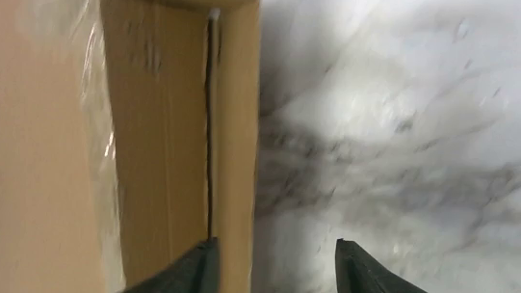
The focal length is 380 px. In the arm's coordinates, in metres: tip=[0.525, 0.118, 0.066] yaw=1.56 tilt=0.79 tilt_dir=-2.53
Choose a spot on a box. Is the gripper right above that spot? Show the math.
Box: at (119, 90)
Going straight down, the gripper lands at: (329, 218)
Offset right in the image ≈ -0.061 m
Offset up in the image ≈ 0.062 m
Image right, in the arm's axes = (cos(yaw), sin(yaw)) = (cos(1.56), sin(1.56)) = (0.011, 1.000)
Image up, in the arm's axes = (-sin(yaw), cos(yaw)) = (-1.000, 0.011)
Move = offset right × image right + offset up × image up = -0.061 × (0.011, 1.000) + 0.062 × (-1.000, 0.011) = (-0.063, -0.060) m
New position = tip + move = (0.525, 0.118) + (-0.063, -0.060) = (0.462, 0.058) m
Length of the move = √((-0.063)² + (-0.060)²) = 0.087 m
Lined up (within 0.02 m)? 0.087 ≥ 0.02, so no
